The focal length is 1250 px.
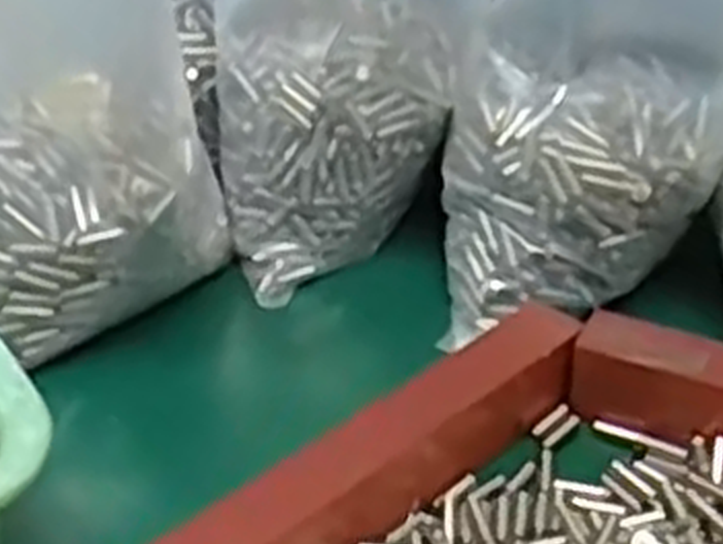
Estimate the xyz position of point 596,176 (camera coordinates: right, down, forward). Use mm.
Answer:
(96, -39, 515)

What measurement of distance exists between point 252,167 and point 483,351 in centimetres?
15.6

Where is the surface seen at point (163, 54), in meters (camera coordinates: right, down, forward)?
(-0.083, -0.092, 0.522)

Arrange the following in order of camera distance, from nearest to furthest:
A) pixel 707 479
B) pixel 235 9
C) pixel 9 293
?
pixel 707 479 < pixel 9 293 < pixel 235 9

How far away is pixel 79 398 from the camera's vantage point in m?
0.547

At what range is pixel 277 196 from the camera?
0.574 m

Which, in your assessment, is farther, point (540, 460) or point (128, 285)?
point (128, 285)

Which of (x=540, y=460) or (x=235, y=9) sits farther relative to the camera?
(x=235, y=9)

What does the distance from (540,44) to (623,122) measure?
0.048m

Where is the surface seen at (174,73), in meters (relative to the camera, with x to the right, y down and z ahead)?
(-0.080, -0.085, 0.528)

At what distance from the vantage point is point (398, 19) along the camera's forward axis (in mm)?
602

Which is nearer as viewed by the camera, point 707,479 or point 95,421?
point 707,479

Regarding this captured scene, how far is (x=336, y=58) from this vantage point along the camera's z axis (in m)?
0.564

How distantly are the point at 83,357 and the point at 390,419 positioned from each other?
0.549 feet

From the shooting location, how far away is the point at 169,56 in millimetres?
524

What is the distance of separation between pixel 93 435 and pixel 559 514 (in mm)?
207

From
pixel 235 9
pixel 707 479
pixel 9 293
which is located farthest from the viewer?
pixel 235 9

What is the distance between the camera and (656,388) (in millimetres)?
485

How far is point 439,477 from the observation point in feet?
1.552

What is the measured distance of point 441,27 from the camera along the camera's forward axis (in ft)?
1.961

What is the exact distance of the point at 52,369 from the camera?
0.546m

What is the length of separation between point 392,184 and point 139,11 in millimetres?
144
